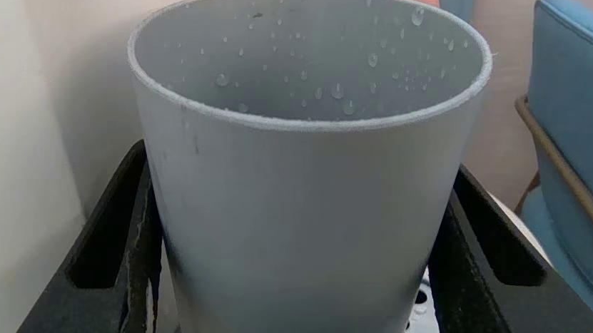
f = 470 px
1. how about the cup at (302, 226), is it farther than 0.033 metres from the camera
Yep.
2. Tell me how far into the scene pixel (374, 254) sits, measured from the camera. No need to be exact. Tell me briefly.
Pixel (374, 254) lies at roughly 0.09 metres from the camera.
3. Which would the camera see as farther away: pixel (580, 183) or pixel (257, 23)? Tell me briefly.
Of pixel (580, 183) and pixel (257, 23), the more distant from the viewpoint is pixel (580, 183).
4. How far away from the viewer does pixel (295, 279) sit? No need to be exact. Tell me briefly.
Pixel (295, 279) lies at roughly 0.09 metres from the camera.
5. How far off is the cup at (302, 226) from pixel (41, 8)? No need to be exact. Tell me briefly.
The Euclidean distance from pixel (41, 8) to the cup at (302, 226) measures 0.06 metres.
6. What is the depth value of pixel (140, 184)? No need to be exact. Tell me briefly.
Pixel (140, 184) is at a depth of 0.11 metres.
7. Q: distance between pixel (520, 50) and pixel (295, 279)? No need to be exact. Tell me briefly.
The actual distance between pixel (520, 50) and pixel (295, 279) is close to 1.01 metres.
